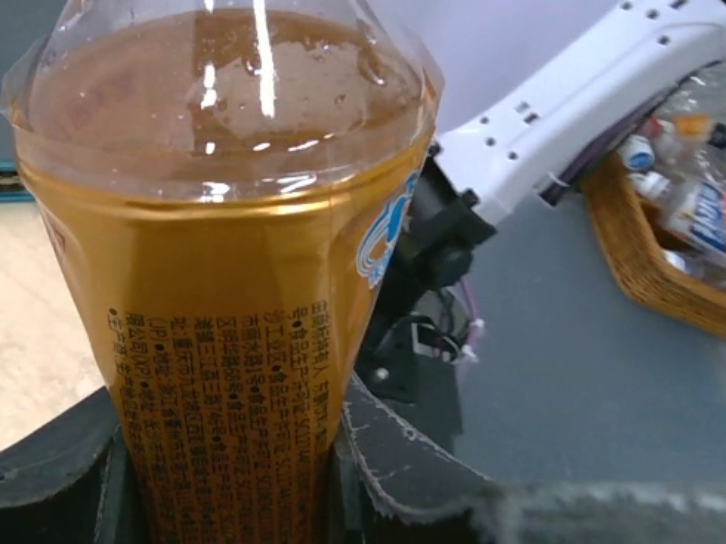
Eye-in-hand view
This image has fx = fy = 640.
**Question:** If I'm looking through this camera, how far away is the spot at pixel column 65, row 370, in cm? No need to be exact. Number only.
**Answer:** 40

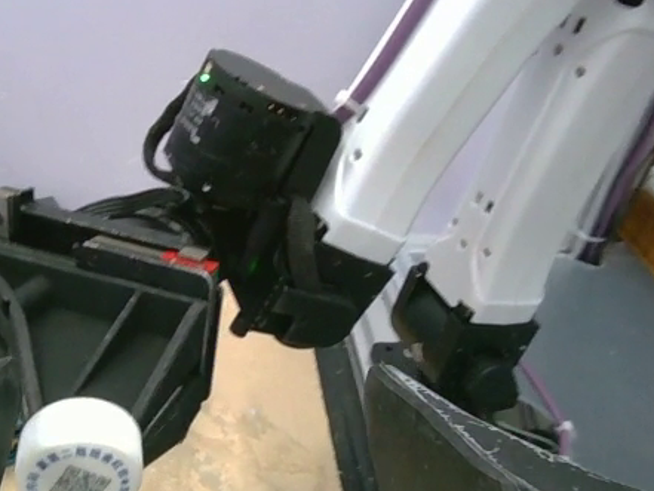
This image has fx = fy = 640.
**Question:** If I'm looking through this camera, how far away is the spot at pixel column 491, row 364, in cm? No need to be exact. Number only.
**Answer:** 42

